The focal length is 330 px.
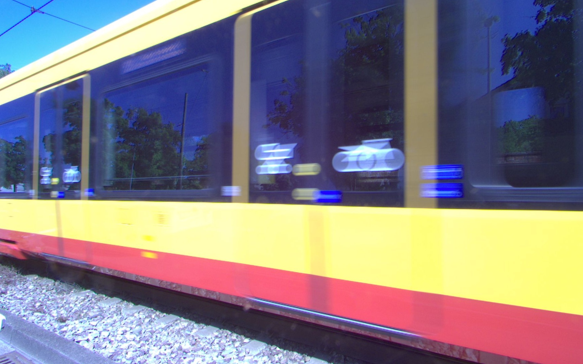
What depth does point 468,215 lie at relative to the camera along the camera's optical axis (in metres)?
2.03

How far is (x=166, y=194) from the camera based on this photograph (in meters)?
3.33

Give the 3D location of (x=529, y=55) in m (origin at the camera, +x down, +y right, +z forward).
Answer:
(-0.66, 1.29, 1.77)

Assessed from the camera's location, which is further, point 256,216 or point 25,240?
point 25,240

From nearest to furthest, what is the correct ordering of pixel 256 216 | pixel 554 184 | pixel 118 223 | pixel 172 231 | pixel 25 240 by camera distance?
pixel 554 184 → pixel 256 216 → pixel 172 231 → pixel 118 223 → pixel 25 240

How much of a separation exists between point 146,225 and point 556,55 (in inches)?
143

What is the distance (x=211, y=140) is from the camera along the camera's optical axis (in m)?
2.90

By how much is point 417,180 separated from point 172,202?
2311 mm

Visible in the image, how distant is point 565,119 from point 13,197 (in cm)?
727

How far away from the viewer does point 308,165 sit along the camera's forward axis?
8.16ft

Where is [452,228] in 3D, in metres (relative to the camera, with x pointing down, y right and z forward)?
(0.28, 1.01, 2.05)

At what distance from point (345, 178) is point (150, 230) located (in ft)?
7.35

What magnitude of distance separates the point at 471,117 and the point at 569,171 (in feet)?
1.89

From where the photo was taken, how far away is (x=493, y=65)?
1.95 metres

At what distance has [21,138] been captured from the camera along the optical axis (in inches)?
232

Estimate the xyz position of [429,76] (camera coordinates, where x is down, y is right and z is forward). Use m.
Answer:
(-0.61, 0.84, 1.98)

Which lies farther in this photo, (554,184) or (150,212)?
(150,212)

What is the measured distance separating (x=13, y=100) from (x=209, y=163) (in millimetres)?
4788

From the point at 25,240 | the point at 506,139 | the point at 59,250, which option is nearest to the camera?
the point at 506,139

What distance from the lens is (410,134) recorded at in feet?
6.73

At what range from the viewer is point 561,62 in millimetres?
1788

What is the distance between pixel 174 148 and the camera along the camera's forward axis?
11.5 feet

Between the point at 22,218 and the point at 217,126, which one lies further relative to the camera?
the point at 22,218
